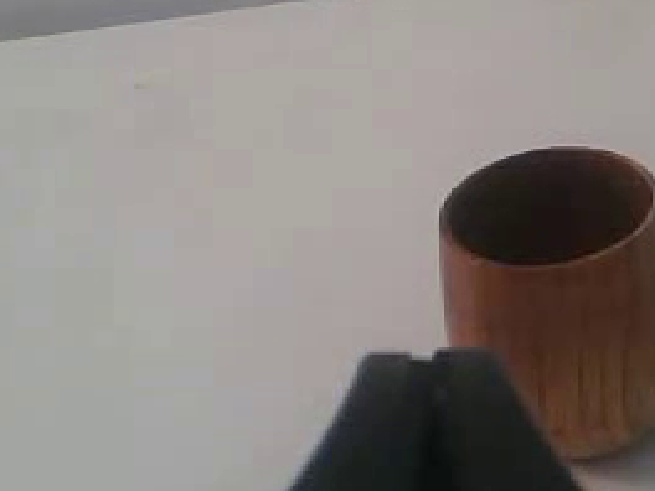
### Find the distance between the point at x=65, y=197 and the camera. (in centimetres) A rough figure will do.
58 cm

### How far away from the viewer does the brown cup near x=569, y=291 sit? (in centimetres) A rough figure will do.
32 cm

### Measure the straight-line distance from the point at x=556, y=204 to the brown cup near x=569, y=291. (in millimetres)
57 mm

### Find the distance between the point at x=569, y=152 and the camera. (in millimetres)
366 mm

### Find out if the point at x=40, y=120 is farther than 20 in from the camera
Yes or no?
Yes

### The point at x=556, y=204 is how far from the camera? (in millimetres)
373 mm

